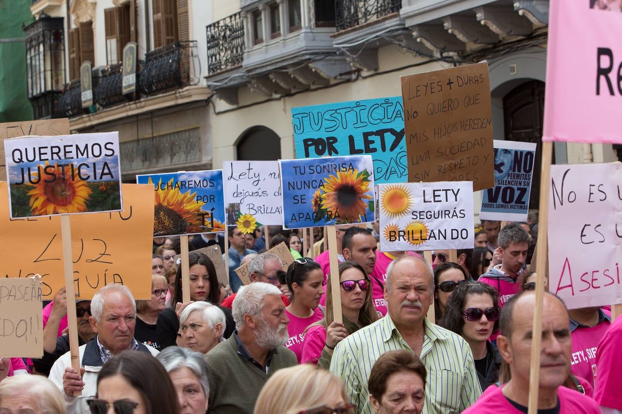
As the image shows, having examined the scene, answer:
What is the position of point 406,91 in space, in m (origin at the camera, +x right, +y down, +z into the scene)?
(0.78, -0.94, 7.65)

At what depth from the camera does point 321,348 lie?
5.43m

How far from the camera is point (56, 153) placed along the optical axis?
6008 mm

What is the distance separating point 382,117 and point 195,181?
69.9 inches

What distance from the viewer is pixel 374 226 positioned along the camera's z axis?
41.2 ft

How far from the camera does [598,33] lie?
11.0 ft

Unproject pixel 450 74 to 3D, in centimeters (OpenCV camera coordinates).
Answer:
(114, -108, 764)

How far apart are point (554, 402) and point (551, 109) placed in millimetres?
1021

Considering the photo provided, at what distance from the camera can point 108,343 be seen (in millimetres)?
5117

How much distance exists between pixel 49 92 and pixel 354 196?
92.0 feet

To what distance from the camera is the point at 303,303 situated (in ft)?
20.7

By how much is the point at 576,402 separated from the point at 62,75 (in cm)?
3101

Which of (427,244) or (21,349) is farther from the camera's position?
(427,244)

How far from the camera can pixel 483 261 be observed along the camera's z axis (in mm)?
8547

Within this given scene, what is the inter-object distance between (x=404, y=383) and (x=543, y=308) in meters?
0.97

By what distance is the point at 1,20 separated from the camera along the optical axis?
3625cm

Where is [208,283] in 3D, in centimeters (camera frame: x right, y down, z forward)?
(-78, 59, 723)

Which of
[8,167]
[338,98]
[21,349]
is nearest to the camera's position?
[21,349]

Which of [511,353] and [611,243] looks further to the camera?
[611,243]

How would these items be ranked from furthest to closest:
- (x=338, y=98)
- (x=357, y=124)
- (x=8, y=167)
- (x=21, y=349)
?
(x=338, y=98)
(x=357, y=124)
(x=8, y=167)
(x=21, y=349)

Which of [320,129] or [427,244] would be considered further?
[320,129]

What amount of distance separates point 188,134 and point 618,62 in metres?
21.8

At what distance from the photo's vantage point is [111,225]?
6.43 meters
